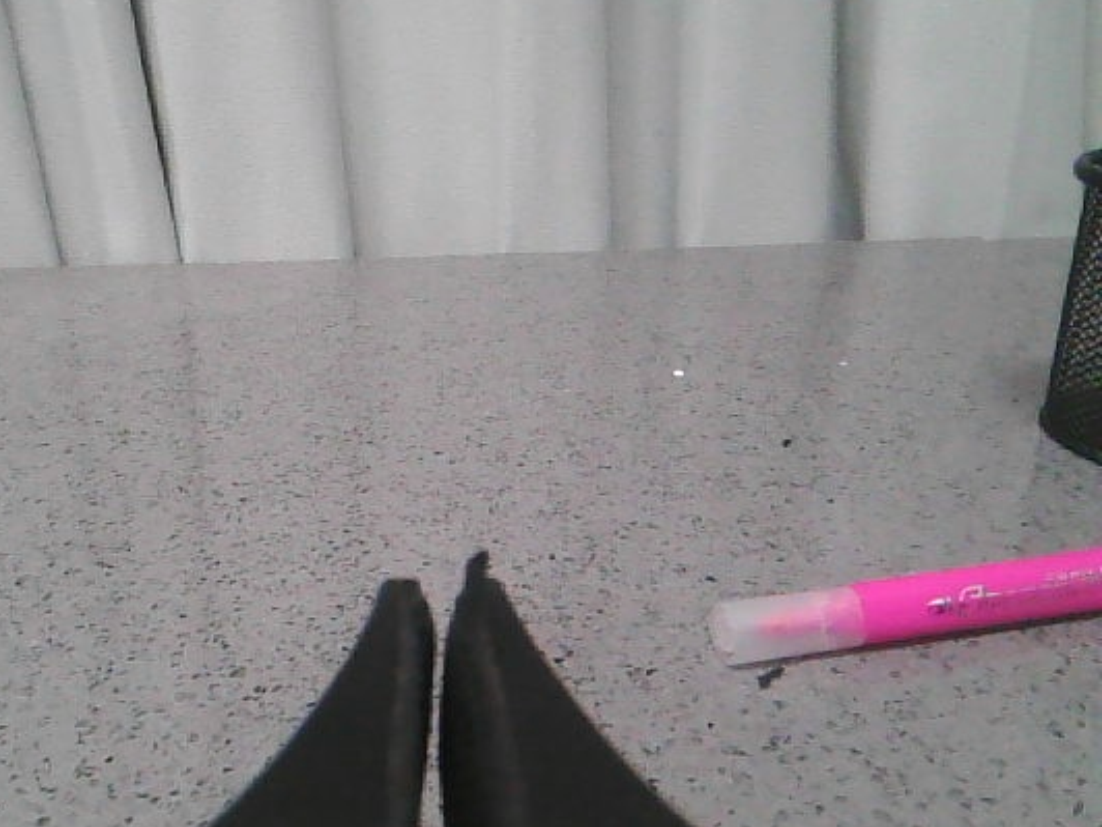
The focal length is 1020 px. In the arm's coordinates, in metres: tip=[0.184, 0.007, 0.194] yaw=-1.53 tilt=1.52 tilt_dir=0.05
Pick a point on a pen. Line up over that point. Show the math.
Pen: at (935, 602)
Where the gripper would land: below the picture
Error right in the picture ≈ 0.121 m
Error up in the picture ≈ 0.122 m
Picture right, in the arm's axes = (cos(yaw), sin(yaw)) = (cos(-1.53), sin(-1.53)) = (0.041, -0.999)
Picture up, in the arm's axes = (-sin(yaw), cos(yaw)) = (0.999, 0.041)
Move = error right × picture right + error up × picture up = 0.121 × (0.041, -0.999) + 0.122 × (0.999, 0.041) = (0.127, -0.116) m
New position = tip + move = (0.184, 0.007) + (0.127, -0.116) = (0.311, -0.109) m
Distance to move = √(0.127² + (-0.116)²) = 0.172 m
Lined up before moving (within 0.02 m)? 0.172 ≥ 0.02, so no
